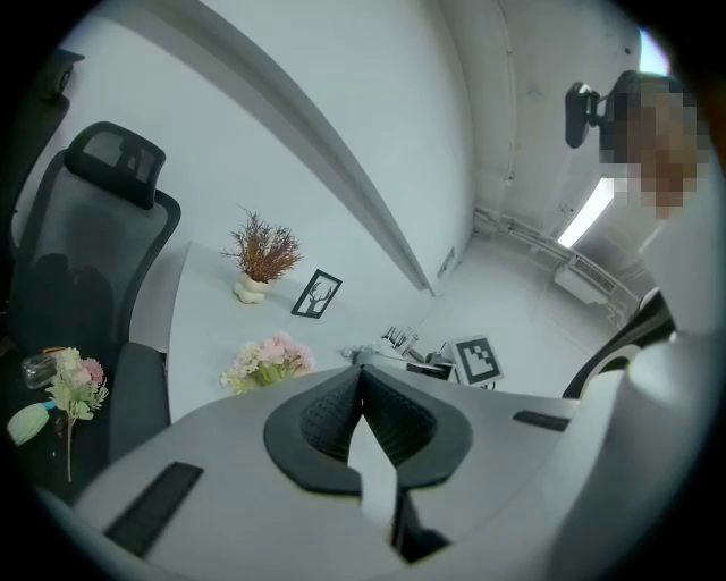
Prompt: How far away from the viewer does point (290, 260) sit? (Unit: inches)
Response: Roughly 21.1 inches.

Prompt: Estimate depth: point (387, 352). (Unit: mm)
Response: Roughly 857 millimeters.

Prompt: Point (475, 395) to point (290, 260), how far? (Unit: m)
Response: About 0.568 meters.

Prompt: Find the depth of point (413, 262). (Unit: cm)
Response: It's 193.6 centimeters away.

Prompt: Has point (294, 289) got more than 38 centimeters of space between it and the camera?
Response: Yes

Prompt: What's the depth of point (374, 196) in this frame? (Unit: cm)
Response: 101.0 centimeters or so.

